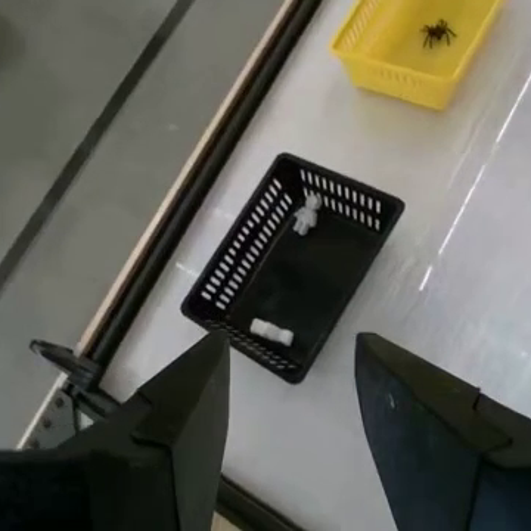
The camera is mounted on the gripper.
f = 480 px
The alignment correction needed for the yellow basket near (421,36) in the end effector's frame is 14.9cm right and 11.1cm up.
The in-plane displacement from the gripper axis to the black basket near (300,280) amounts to 3.1cm right and 9.1cm down.
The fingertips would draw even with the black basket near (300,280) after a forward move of 28.2cm.
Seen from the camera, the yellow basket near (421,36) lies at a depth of 44.8cm.
